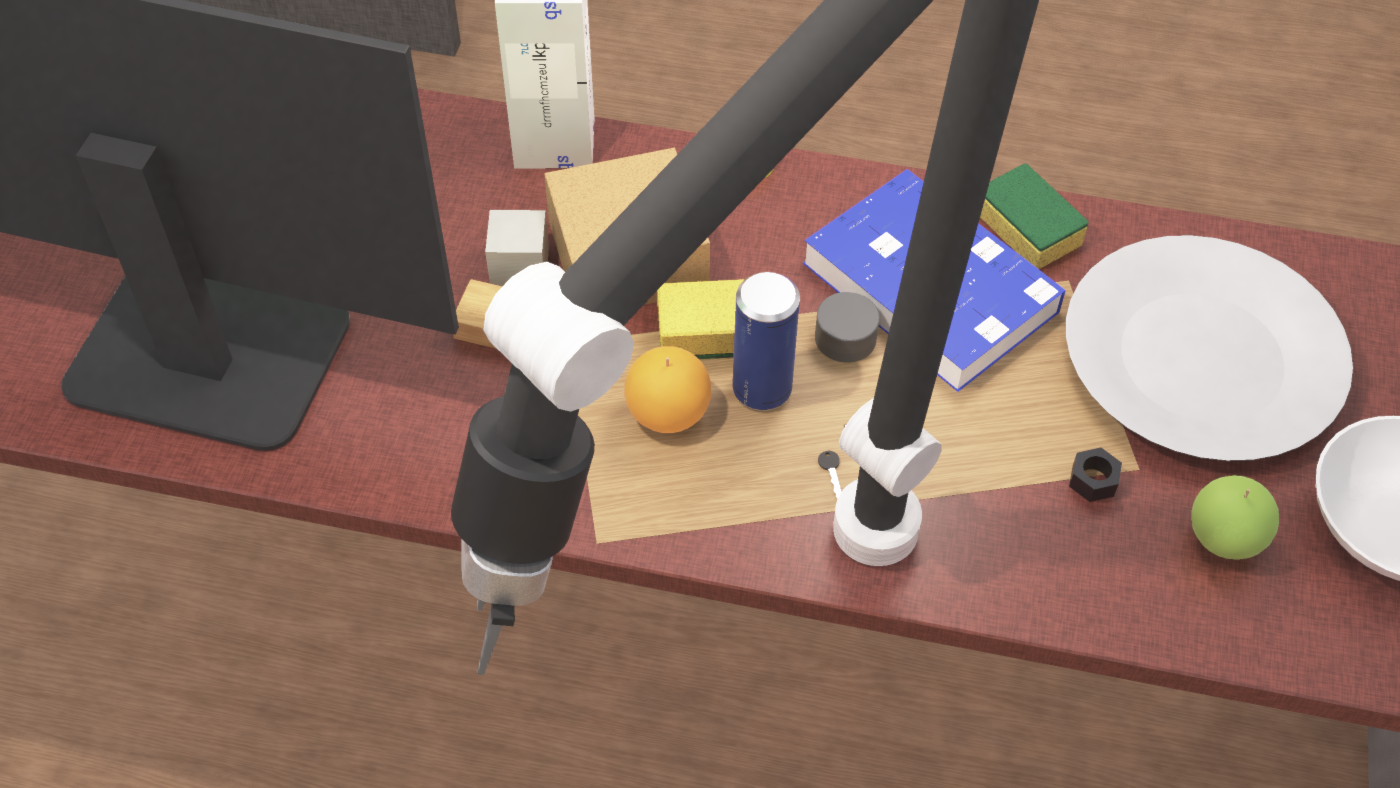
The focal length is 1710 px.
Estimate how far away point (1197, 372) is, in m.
1.526
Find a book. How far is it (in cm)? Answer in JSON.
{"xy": [987, 294], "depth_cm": 153.9}
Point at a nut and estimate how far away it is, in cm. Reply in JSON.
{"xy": [1100, 464], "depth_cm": 146.0}
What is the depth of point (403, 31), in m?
2.721
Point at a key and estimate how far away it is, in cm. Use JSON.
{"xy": [831, 466], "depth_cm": 146.6}
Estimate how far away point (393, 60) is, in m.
1.156
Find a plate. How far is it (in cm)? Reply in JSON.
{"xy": [1209, 347], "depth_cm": 154.3}
